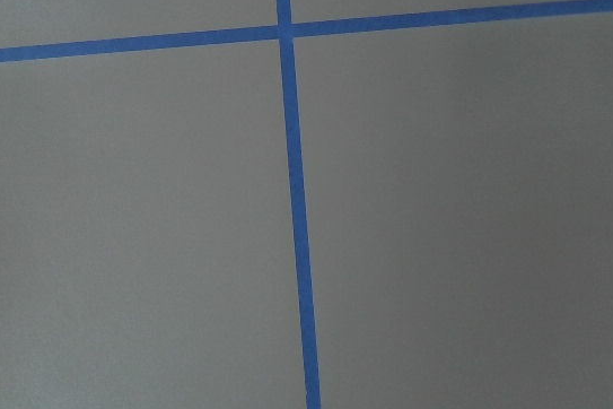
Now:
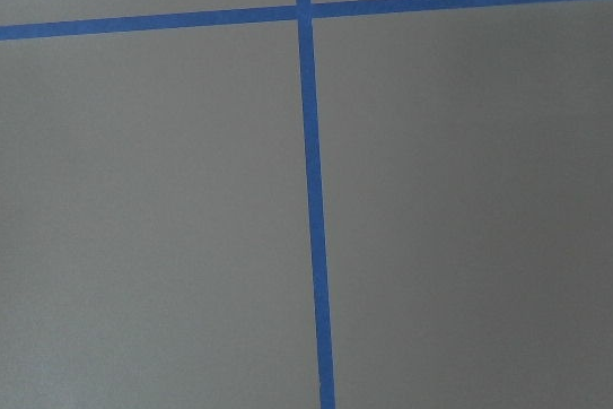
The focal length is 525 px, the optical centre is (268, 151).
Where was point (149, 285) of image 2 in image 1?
[139, 297]
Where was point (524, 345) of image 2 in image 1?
[504, 349]
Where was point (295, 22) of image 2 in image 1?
[276, 41]
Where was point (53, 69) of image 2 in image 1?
[45, 89]
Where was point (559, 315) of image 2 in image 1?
[537, 320]
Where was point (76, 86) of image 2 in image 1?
[67, 105]
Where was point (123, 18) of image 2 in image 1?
[112, 40]
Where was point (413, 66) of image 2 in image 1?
[391, 81]
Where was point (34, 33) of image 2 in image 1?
[26, 55]
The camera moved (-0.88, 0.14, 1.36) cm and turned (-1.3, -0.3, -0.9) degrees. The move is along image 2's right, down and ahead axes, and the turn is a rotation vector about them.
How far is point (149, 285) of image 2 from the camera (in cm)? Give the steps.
Same point in image 1: (139, 297)
Lens distortion: small
With the camera's turn undone = (139, 297) rotated by (1.3, 0.3, 0.9) degrees = (141, 282)
Shift in x = 141 - 149 = -8 px, too small to triangulate
Estimated depth ≈ 36.9 cm
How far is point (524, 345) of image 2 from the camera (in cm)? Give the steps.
Same point in image 1: (504, 349)
Lens distortion: small
With the camera's turn undone = (504, 349) rotated by (1.3, 0.3, 0.9) degrees = (502, 340)
Shift in x = 502 - 524 = -22 px
Pixels from centre = 502 - 268 = 234 px
Depth = (focal length * move right - pixels from centre * move ahead) / shift = (525 * (-0.88) - 234 * 1.36) / (-22) = (-462 - 318.24) / (-22) = -780.24 / (-22) = 35.5 cm
